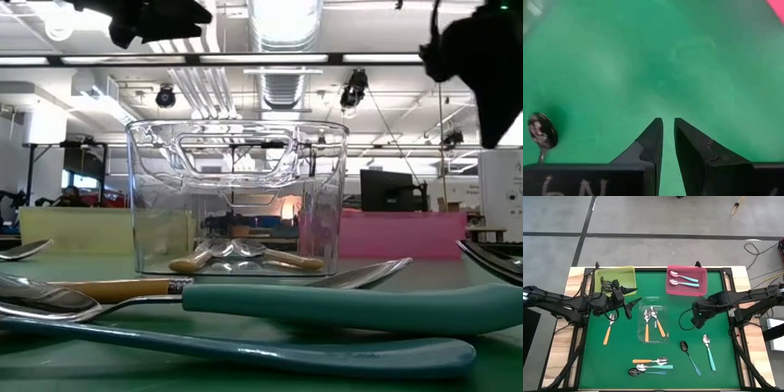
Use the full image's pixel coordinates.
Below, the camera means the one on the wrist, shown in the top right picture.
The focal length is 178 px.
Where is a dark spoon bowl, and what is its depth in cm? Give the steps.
Pixel: (542, 131)
Endpoints: (532, 139), (556, 131)
Span in the image = √((556 - 532)² + (139 - 131)²) = 25 px
Actual span ≈ 3.2 cm
Depth = focal length · actual span / span in the image = 178 · 3.2 / 25 = 22.8 cm
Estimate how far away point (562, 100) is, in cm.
23.5
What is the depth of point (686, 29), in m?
0.22
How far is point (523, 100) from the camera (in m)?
0.24
